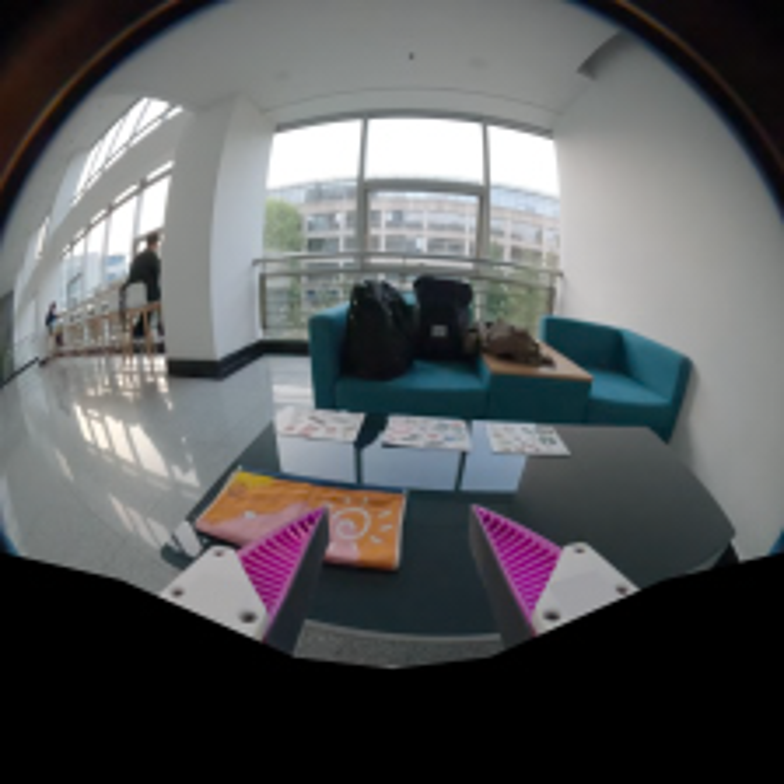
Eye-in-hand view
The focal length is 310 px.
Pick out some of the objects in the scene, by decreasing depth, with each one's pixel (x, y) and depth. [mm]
1. wooden chair: [152, 313], 2720 mm
2. black backpack: [442, 330], 1483 mm
3. teal sofa: [635, 379], 1334 mm
4. brown bag: [502, 337], 1179 mm
5. teal sofa: [456, 390], 1150 mm
6. black backpack: [379, 323], 1126 mm
7. wooden side table: [554, 393], 1091 mm
8. sticker sheet: [327, 425], 784 mm
9. sticker sheet: [400, 432], 765 mm
10. sticker sheet: [512, 439], 733 mm
11. orange cloth: [365, 526], 452 mm

